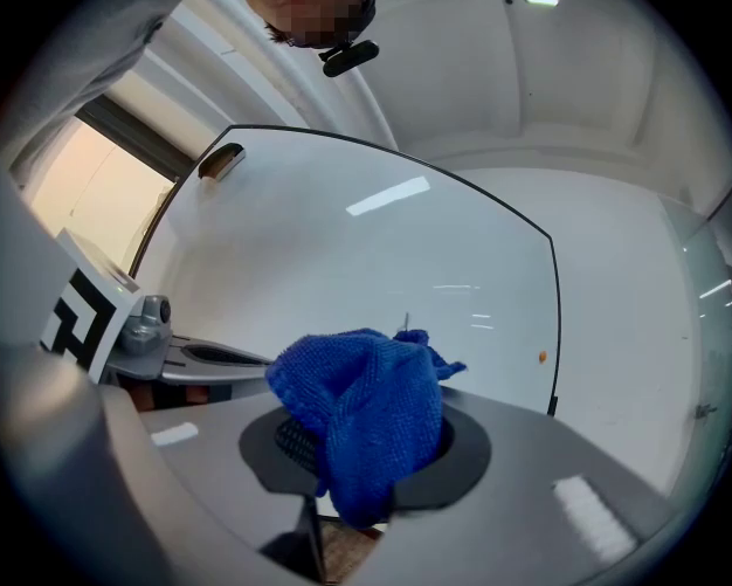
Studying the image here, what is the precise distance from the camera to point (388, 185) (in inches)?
15.39

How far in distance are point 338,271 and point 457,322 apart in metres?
0.27

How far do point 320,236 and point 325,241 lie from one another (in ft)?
0.05

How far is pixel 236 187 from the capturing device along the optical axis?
0.32 meters

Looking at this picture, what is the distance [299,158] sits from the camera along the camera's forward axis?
0.36m

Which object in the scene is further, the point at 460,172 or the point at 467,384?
the point at 460,172

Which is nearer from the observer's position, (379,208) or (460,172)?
(379,208)

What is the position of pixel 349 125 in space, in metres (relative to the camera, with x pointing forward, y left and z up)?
(0.571, 0.073, 0.701)

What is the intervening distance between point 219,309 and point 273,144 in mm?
436

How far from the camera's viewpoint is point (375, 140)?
2.045 feet

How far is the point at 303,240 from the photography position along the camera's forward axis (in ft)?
1.07

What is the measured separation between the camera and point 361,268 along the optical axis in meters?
0.34

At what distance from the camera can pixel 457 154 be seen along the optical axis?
4.215 feet

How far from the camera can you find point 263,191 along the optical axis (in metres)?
0.33

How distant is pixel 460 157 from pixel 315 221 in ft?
5.65

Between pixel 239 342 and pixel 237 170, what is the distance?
0.40 m

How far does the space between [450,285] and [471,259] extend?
10.5cm

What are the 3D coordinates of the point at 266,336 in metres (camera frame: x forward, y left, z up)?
(0.287, 0.178, -0.078)

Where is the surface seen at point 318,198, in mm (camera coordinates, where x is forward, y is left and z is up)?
(349, 103, 206)

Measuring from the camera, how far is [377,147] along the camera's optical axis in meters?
0.41
